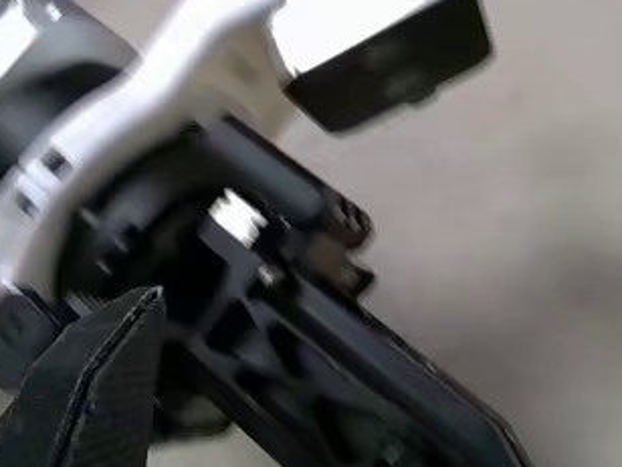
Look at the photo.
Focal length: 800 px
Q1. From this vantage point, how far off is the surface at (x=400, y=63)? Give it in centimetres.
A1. 14.5 centimeters

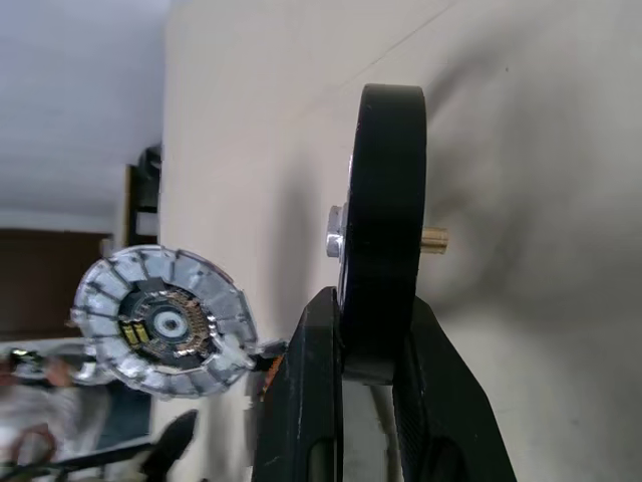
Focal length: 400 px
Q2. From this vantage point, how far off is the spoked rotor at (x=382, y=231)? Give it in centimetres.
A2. 6.9 centimeters

